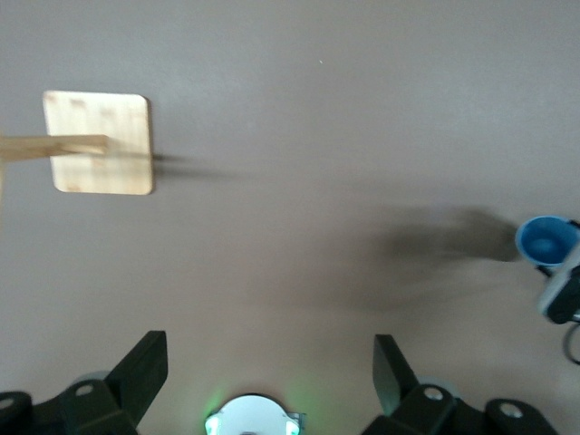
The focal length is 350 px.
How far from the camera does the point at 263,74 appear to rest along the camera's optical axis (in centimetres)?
55.3

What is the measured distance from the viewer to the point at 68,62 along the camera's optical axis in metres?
0.54

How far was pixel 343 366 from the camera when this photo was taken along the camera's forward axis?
0.69 meters

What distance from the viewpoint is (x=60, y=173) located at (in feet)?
1.89

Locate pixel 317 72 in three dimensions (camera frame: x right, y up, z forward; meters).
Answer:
(0.039, 0.235, 0.554)

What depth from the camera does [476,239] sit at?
24.83 inches

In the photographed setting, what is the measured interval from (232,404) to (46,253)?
0.45 meters

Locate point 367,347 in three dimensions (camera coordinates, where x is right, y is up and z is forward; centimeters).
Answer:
(14.5, -24.5, 68.1)

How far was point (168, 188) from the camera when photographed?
0.60 meters

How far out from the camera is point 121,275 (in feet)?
2.08

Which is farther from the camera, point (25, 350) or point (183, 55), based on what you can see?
point (25, 350)

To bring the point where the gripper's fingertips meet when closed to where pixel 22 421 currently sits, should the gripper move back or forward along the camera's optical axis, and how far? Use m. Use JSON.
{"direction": "back", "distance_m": 0.068}

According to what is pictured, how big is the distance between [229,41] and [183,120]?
0.14 m

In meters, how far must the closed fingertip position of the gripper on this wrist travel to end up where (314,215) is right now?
0.46

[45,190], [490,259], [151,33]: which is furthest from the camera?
[490,259]

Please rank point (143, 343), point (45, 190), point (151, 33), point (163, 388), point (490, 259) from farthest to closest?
point (163, 388) → point (490, 259) → point (45, 190) → point (151, 33) → point (143, 343)

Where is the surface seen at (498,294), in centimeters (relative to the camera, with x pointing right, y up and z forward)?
(39.0, -13.7, 65.9)

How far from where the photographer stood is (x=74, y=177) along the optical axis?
577 millimetres

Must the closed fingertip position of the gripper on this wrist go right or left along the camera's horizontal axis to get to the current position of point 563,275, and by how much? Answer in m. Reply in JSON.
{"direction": "right", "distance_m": 0.348}

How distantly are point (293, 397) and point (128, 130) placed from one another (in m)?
0.59

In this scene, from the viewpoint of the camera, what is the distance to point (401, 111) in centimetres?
57.2

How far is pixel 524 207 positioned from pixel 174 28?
0.66 metres

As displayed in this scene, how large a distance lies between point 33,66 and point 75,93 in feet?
0.25

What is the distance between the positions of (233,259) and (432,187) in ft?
1.22

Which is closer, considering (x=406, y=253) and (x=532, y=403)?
(x=406, y=253)

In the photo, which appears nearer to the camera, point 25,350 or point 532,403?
point 25,350

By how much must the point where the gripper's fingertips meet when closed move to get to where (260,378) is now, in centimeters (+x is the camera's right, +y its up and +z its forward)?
(-5.4, -24.9, 53.0)
